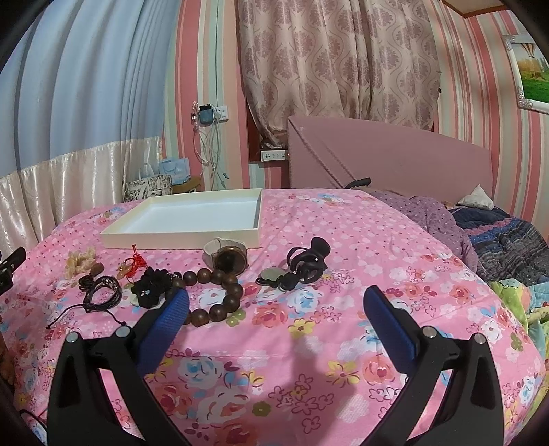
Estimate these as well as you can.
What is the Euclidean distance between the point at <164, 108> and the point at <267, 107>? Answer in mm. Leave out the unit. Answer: 645
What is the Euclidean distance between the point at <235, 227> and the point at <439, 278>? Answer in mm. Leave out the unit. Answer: 362
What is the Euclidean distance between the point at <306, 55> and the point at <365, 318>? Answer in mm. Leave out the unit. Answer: 1339
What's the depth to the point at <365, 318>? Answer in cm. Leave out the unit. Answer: 18.9
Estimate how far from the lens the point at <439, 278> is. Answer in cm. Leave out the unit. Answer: 22.1
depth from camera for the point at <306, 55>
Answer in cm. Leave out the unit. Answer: 94.3
